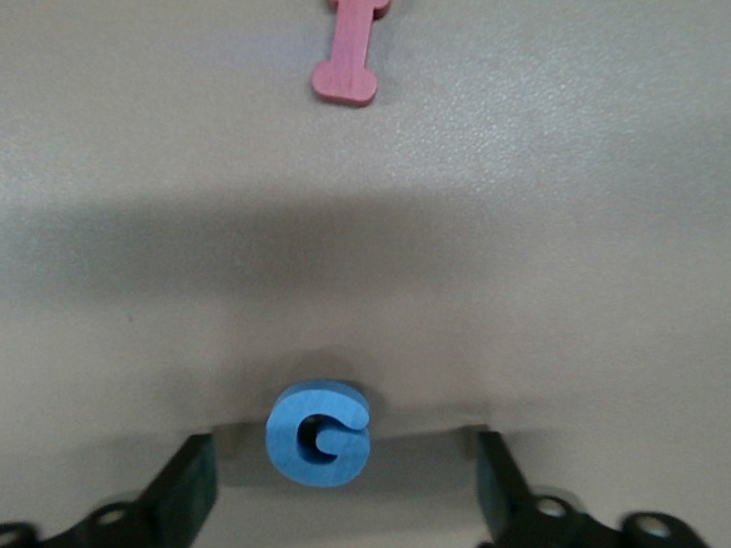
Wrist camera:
> Measure the spot at pixel <429, 383> to the spot at pixel <540, 182>, straight line. I need it in cm. Number only.
7
> Judging by depth only, is the spot at pixel <50, 458> nearer to the viewer than the spot at pixel <572, 83>?
No.
> Compute the norm of the vector from the spot at pixel <50, 458> to the spot at pixel <352, 121>. I need it in cm. Number only.
14
